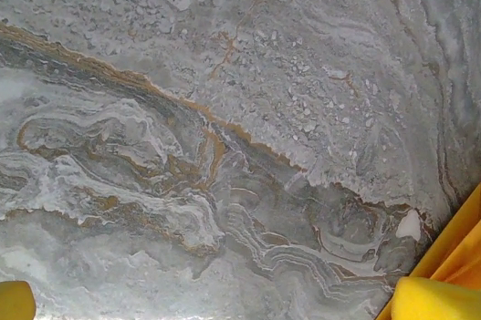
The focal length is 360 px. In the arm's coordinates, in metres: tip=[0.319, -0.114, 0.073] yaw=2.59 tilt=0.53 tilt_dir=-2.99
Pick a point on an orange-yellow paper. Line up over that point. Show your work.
Orange-yellow paper: at (460, 256)
Spot straight below the gripper: (152, 236)
Offset right in the image: about 0.180 m
Offset up in the image: about -0.033 m
Image right, in the arm's axes = (cos(yaw), sin(yaw)) = (cos(2.59), sin(2.59)) = (-0.852, 0.524)
Image up, in the arm's axes = (-sin(yaw), cos(yaw)) = (-0.524, -0.852)
Move = offset right * image right + offset up * image up = 0.180 * (-0.852, 0.524) + (-0.033) * (-0.524, -0.852) = (-0.136, 0.122) m
Goal = tip + move = (0.319, -0.114) + (-0.136, 0.122) = (0.183, 0.008) m
Distance to move = sqrt((-0.136)^2 + 0.122^2) = 0.183 m
Already lined up (within 0.02 m)? 0.183 >= 0.02, so no
